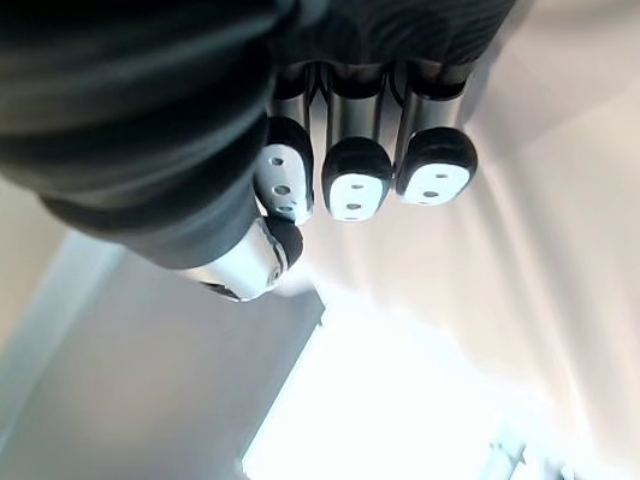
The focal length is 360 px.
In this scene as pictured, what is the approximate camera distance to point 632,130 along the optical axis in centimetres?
12.5

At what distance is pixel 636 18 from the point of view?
0.106 metres

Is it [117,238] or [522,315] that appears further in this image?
[522,315]

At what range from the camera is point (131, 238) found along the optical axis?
0.221ft

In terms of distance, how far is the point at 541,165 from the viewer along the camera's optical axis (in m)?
0.148

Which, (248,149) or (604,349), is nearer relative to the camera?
(248,149)

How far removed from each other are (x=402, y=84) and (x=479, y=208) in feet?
0.320

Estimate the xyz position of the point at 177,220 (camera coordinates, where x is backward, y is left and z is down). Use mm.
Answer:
(-66, 26, -4)

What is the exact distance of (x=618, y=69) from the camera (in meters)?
0.116

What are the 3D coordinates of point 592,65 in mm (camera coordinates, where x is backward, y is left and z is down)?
(-119, -88, -57)

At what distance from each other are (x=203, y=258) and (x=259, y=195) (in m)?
0.032

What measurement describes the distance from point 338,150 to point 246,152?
0.039m

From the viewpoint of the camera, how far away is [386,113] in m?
0.117

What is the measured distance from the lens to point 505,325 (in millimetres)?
214

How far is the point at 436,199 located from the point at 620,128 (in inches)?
3.01

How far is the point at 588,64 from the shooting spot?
11.9 centimetres

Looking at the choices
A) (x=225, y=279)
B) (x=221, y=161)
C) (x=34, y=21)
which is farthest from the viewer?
(x=225, y=279)

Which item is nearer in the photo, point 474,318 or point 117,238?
point 117,238

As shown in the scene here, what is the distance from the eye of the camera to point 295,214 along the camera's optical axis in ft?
0.378

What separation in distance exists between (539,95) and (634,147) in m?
0.037

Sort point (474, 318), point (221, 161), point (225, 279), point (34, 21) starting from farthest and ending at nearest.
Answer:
point (474, 318) → point (225, 279) → point (221, 161) → point (34, 21)

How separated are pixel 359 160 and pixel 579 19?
0.086m

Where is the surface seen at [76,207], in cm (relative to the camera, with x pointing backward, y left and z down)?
(-6.3, 4.3, -0.6)
